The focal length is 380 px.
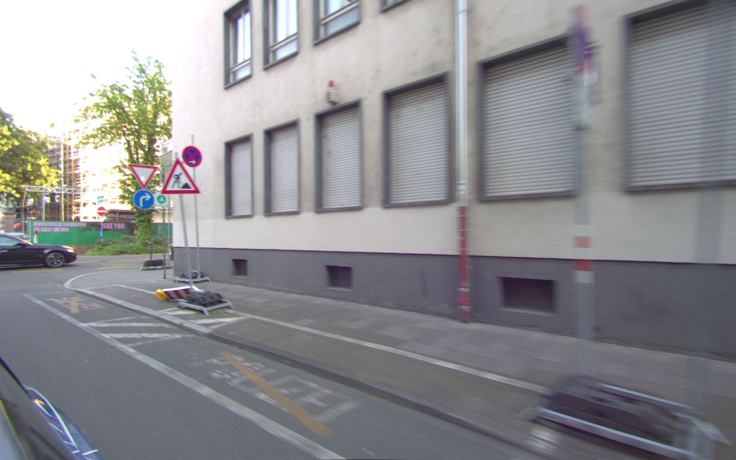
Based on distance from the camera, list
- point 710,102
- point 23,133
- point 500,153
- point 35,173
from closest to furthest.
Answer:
point 710,102 < point 500,153 < point 35,173 < point 23,133

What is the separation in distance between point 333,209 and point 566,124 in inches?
167

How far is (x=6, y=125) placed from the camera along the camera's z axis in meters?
47.7

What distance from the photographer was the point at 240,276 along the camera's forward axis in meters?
10.1

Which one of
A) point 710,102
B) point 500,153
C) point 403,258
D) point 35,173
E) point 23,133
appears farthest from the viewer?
point 23,133

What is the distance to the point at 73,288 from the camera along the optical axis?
36.7ft

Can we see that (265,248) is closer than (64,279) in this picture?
Yes

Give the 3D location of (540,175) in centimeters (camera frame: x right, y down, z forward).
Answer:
(246, -71, 527)

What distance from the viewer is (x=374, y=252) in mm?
7032

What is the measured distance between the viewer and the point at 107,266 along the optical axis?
1763 centimetres

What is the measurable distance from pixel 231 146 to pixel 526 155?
7.82 metres

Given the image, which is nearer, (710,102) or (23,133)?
(710,102)

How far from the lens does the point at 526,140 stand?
5402 mm

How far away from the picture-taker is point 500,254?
17.9ft

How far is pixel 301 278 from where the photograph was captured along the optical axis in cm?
831

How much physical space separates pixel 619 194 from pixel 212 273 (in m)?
9.78

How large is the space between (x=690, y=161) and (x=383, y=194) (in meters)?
4.18

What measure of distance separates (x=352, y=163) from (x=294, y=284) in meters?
2.91

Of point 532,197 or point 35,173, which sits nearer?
point 532,197

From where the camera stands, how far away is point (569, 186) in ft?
16.5

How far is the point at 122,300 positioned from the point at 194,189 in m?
3.22

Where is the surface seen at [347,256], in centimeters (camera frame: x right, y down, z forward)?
(-29, 53, 745)

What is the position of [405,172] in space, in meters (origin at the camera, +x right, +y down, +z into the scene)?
(0.76, -0.96, 6.73)
